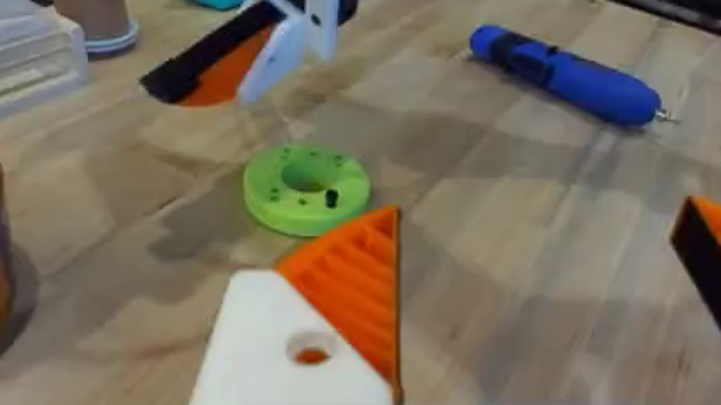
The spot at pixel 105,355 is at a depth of 32.6cm.
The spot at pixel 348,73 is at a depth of 60.7cm.
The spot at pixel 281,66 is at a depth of 37.4cm.
